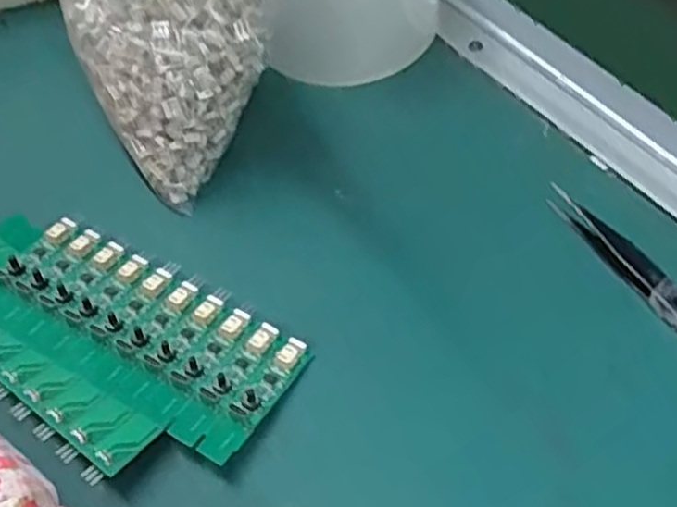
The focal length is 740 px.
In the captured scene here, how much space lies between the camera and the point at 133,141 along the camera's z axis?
349mm

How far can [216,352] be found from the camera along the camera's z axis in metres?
0.300

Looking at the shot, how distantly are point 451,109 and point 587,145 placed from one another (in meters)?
0.070

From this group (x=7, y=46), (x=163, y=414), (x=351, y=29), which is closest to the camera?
(x=163, y=414)

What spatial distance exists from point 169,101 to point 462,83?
155 millimetres

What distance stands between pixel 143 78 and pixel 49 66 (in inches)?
4.48

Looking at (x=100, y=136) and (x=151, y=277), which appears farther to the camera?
(x=100, y=136)

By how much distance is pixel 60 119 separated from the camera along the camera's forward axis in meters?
0.425

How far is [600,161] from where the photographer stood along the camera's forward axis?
1.185 feet

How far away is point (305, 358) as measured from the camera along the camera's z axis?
0.303 metres

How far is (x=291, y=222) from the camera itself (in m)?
0.404

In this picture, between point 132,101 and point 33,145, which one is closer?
point 132,101

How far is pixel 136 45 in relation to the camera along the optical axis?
32.0 cm

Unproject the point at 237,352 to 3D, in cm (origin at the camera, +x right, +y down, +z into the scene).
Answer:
(-4.1, 4.0, 30.0)

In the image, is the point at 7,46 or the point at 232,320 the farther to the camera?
the point at 7,46

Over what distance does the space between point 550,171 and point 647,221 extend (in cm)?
5.2

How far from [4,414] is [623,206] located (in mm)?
277

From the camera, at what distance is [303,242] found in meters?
0.410

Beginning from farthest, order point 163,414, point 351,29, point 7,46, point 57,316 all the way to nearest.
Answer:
point 7,46 > point 351,29 > point 57,316 > point 163,414

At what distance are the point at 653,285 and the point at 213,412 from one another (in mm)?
185

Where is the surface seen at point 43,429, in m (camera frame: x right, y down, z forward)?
(-0.112, 0.067, 0.276)

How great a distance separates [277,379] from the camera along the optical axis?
292mm

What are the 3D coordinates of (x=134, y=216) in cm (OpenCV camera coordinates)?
(-13.1, -2.3, 48.0)
